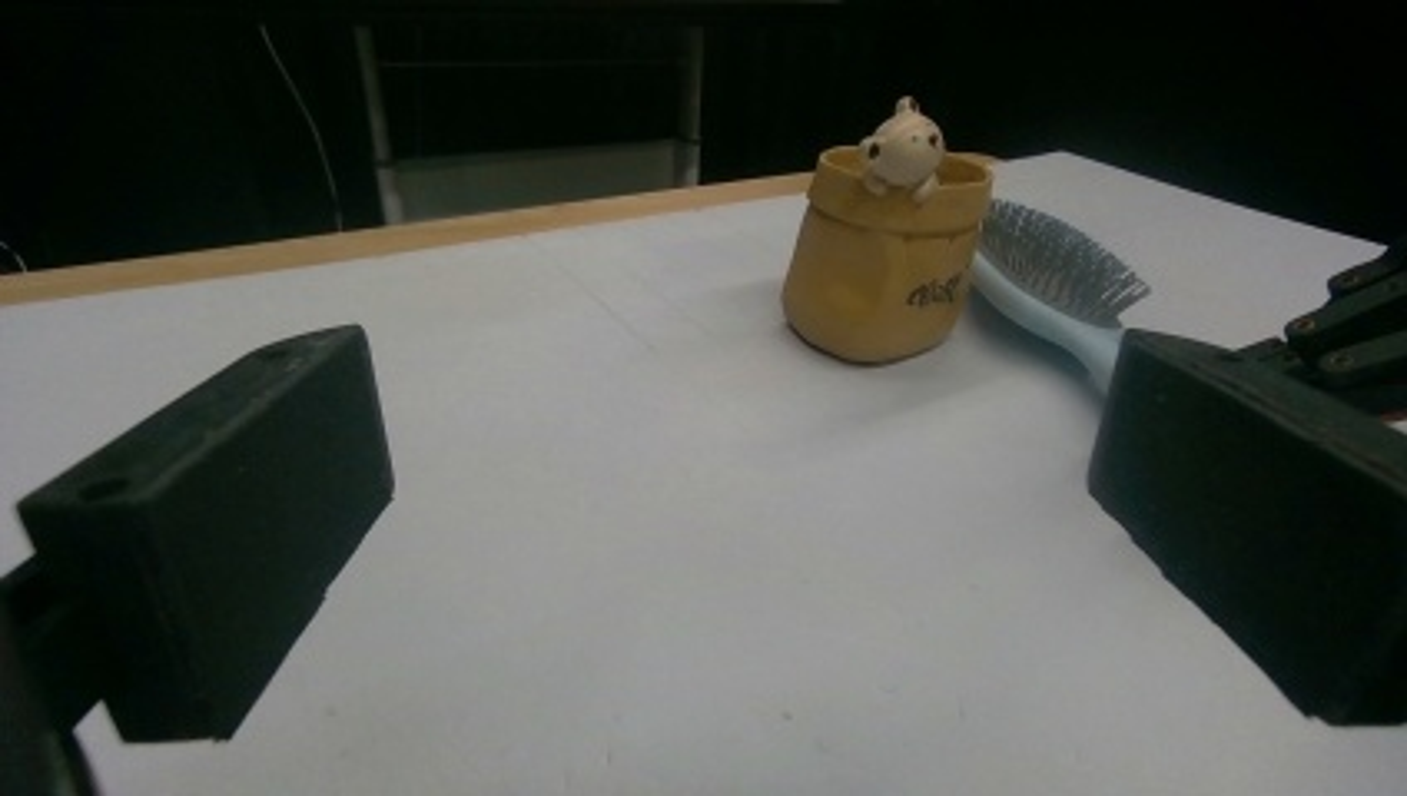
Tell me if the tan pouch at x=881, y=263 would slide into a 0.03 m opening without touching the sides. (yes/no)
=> no
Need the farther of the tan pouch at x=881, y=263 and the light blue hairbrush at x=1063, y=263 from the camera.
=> the light blue hairbrush
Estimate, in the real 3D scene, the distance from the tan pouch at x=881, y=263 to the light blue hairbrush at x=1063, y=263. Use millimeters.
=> 112 mm
